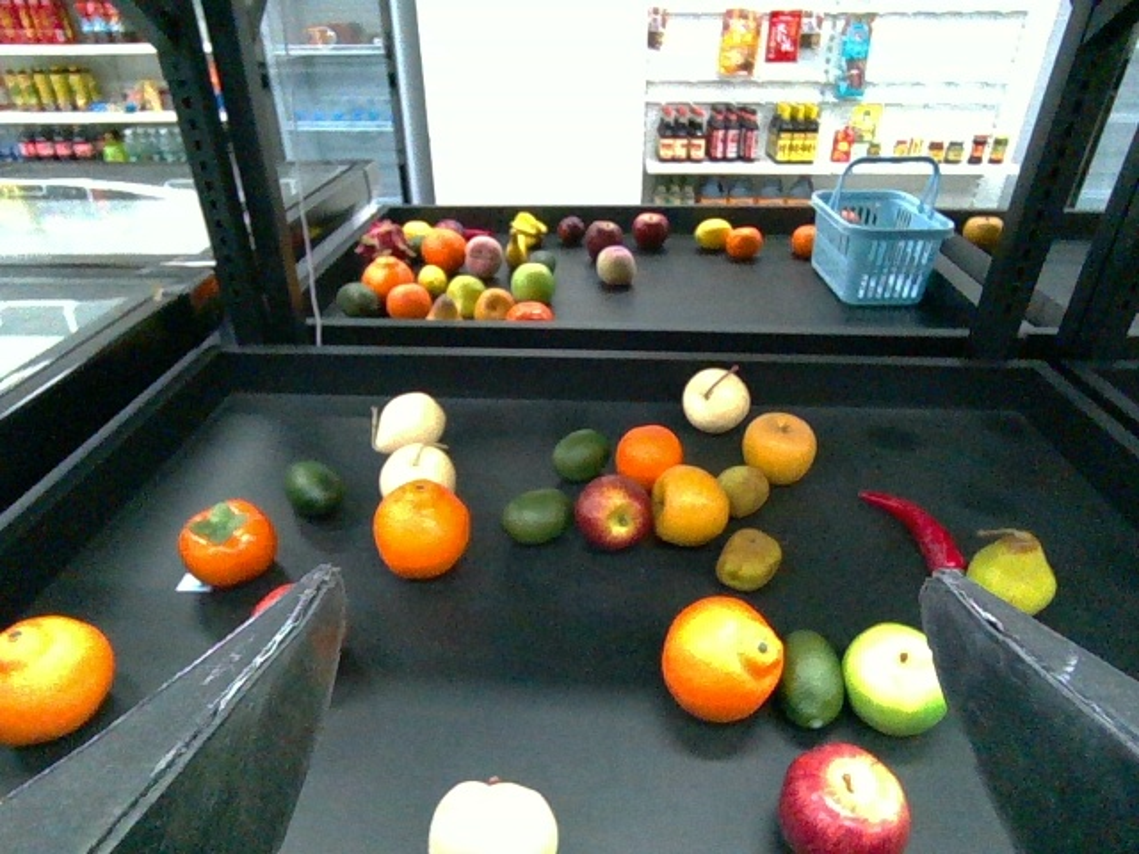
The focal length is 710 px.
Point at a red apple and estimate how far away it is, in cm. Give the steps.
Position in the image: (613, 509)
Endpoints: (575, 519), (650, 506)
Span in the image = √((650 − 575)² + (519 − 506)²) = 76 px
Real span ≈ 8.1 cm
Depth = focal length × real span ÷ span in the image = 710 × 8.1 ÷ 76 = 75.7 cm
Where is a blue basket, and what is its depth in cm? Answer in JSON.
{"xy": [878, 241], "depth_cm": 136.8}
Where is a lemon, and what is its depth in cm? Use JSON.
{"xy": [689, 502], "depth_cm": 74.4}
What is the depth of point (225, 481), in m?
0.881
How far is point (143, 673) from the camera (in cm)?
63.1
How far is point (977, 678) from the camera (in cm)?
9.0
